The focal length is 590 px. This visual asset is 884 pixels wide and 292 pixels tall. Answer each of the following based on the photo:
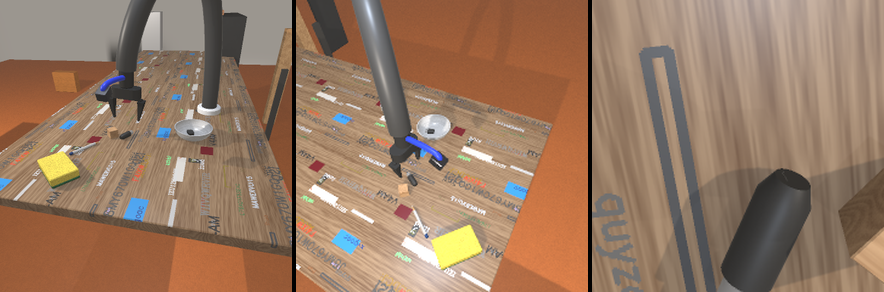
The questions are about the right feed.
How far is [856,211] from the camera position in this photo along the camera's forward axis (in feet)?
0.61

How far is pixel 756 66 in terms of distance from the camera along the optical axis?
0.585 feet

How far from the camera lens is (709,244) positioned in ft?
0.67

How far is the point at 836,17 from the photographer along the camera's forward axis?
0.17m

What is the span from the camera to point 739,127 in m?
0.19

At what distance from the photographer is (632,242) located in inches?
8.06

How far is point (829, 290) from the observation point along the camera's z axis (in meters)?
0.21

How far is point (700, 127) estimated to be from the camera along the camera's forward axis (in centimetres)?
18.7
